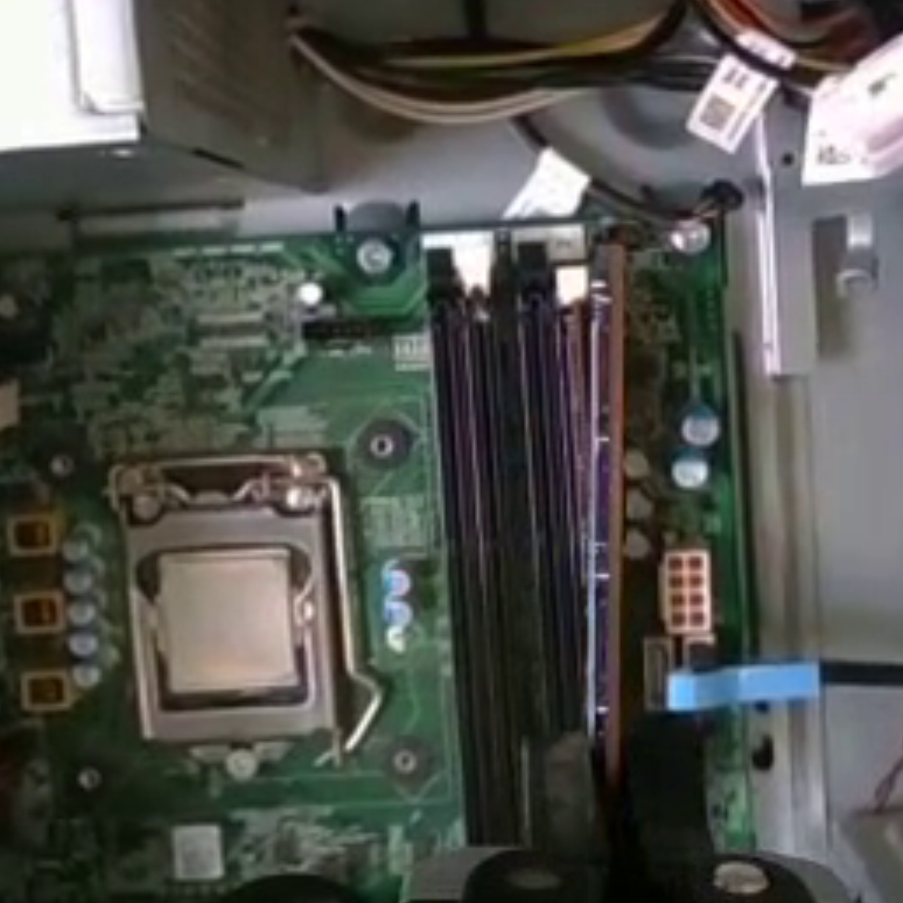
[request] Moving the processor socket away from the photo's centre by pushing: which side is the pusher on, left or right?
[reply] right
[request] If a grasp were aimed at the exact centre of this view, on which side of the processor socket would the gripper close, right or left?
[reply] right
